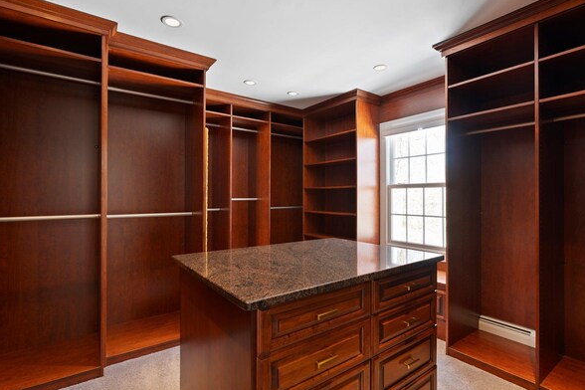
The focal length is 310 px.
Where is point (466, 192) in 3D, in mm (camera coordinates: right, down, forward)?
(1610, -22, 2794)

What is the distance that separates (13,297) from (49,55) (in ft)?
6.40

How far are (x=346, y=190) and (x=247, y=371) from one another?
3605 mm

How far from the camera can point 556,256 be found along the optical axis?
7.72 ft

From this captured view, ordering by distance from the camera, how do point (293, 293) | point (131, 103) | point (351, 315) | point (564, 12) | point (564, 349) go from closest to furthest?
point (293, 293)
point (351, 315)
point (564, 12)
point (564, 349)
point (131, 103)

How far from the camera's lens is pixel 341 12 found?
7.19ft

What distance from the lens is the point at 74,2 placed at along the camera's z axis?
2.15m

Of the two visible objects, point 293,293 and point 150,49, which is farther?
point 150,49

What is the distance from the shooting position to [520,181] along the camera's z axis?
2.69 metres

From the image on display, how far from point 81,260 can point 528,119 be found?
13.6 ft

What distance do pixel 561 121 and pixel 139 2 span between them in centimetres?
333

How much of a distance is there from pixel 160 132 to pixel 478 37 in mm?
3105

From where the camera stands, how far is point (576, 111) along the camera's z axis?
7.52 feet

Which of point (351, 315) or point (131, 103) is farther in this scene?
point (131, 103)

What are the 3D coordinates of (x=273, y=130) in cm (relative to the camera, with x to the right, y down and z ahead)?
(-30, -100, 477)

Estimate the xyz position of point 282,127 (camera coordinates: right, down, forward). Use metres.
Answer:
(-0.15, -1.01, 4.63)

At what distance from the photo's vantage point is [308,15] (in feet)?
7.36

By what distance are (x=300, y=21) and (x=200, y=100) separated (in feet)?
4.27

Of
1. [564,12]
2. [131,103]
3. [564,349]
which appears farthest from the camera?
[131,103]

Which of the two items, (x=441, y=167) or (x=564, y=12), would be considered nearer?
(x=564, y=12)

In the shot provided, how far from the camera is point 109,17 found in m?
2.32

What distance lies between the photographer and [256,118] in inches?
181

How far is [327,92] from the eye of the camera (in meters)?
3.91
